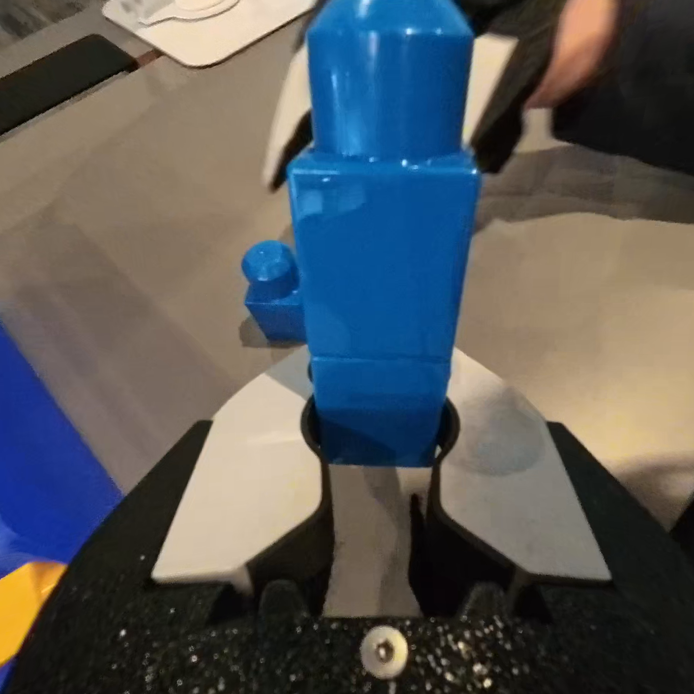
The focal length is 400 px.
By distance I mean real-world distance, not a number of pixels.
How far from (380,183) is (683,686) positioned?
0.267 ft

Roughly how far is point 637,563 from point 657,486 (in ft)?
0.51

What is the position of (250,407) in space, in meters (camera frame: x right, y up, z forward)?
(-0.023, -0.016, 0.099)

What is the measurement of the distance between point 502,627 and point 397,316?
54mm

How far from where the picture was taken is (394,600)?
0.550ft

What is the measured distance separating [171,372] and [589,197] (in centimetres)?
29.7

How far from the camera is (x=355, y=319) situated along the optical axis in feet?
0.27

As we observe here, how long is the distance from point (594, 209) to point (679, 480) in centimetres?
18.0

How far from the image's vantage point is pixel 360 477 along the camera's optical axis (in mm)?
198

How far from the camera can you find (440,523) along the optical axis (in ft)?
0.22

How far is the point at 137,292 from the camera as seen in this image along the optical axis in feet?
0.94

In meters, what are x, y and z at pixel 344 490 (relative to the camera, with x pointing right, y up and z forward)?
(0.000, -0.074, 0.196)

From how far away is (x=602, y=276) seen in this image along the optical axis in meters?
0.23

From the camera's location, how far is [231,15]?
46.6cm

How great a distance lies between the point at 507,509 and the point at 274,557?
0.04 meters

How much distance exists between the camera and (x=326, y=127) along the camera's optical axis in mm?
68

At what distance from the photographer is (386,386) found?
3.58 inches

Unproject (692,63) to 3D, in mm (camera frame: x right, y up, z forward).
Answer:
(178, 144, 200)
